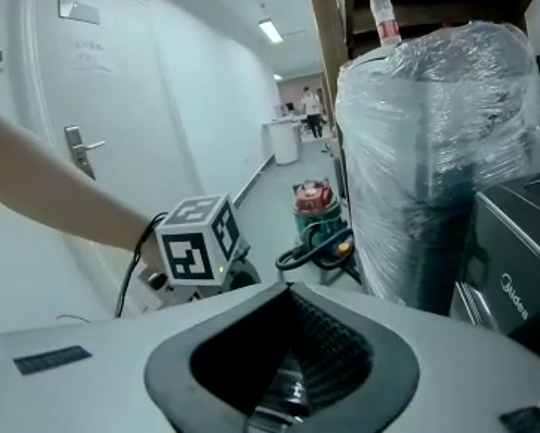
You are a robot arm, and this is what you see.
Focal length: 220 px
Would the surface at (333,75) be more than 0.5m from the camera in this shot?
Yes
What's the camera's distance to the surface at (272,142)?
Approx. 3.698m
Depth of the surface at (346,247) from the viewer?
Approx. 1.323m
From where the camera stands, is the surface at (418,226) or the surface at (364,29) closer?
The surface at (418,226)
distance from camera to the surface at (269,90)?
Approx. 4.201m
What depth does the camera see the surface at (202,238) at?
Approx. 0.217m
